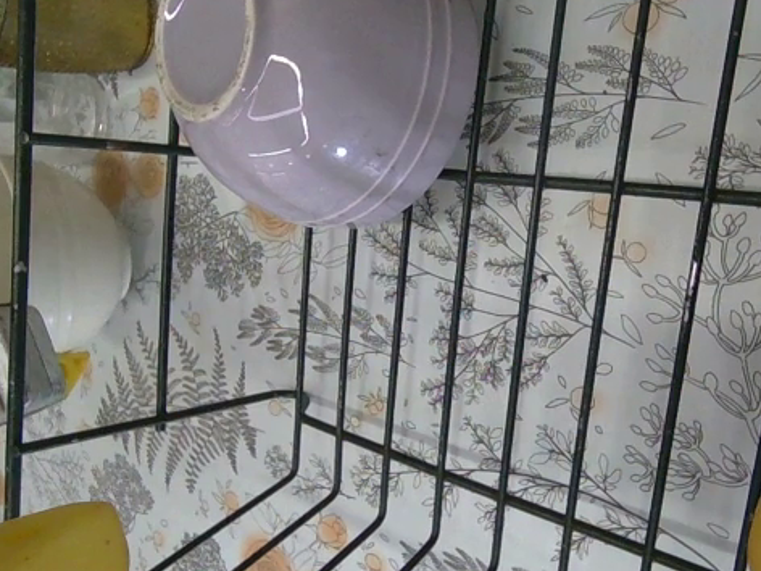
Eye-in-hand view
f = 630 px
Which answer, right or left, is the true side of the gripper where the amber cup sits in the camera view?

left

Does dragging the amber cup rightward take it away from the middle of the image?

no

